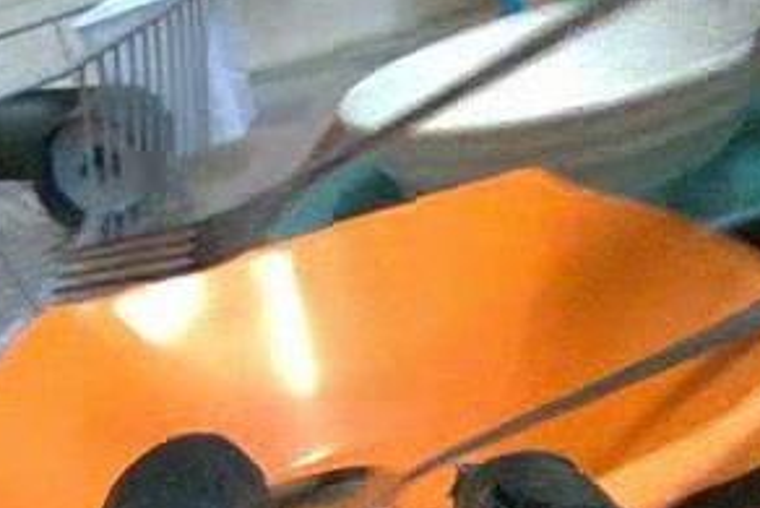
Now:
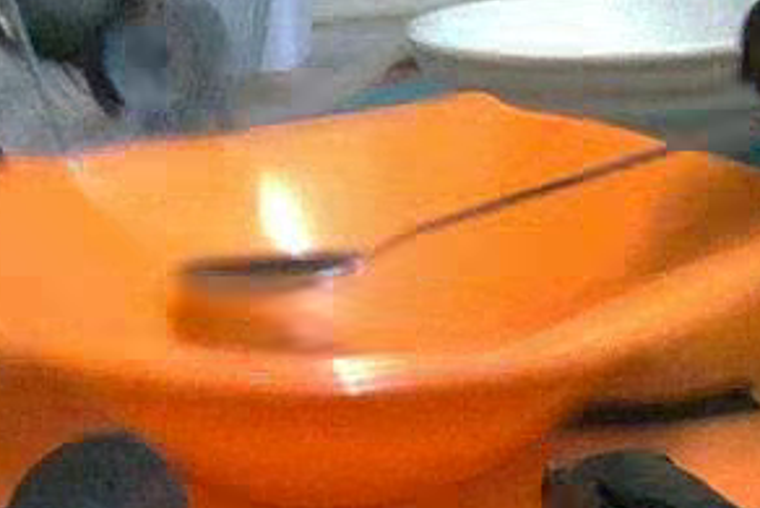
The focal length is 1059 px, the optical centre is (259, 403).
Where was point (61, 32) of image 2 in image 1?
[8, 151]
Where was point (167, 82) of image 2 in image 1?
[122, 186]
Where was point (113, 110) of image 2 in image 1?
[71, 222]
